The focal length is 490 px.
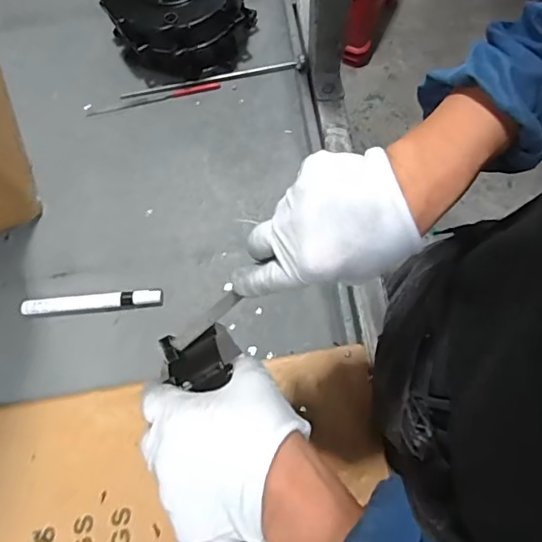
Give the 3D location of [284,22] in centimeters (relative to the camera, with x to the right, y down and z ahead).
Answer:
(1.9, -37.7, 68.6)

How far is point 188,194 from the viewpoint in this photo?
61.6 centimetres

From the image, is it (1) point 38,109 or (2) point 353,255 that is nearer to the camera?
(2) point 353,255

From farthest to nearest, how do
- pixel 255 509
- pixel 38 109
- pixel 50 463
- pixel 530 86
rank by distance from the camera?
1. pixel 38 109
2. pixel 50 463
3. pixel 255 509
4. pixel 530 86

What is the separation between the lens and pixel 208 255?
1.968 ft

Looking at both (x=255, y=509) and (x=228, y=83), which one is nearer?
(x=255, y=509)

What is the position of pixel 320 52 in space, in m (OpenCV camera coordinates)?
(0.064, -0.290, 0.604)

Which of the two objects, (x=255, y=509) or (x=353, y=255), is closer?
(x=353, y=255)

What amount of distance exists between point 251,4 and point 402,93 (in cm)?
96.5

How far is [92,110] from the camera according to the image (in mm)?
656

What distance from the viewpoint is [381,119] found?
4.889 ft

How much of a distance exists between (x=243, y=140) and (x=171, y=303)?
220mm

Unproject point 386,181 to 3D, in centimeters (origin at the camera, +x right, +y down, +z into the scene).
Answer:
(7.0, -5.5, 28.7)

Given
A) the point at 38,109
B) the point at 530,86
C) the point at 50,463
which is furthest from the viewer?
the point at 38,109

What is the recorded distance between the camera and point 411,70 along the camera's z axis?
61.72 inches

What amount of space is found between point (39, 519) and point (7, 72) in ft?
1.73

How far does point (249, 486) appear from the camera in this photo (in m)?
0.32

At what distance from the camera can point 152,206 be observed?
2.023 feet

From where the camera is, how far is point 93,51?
27.17 inches

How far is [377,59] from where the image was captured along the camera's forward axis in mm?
1575

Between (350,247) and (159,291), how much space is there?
33.9 centimetres

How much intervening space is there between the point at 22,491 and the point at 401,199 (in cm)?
45.7

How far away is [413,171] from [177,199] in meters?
0.39
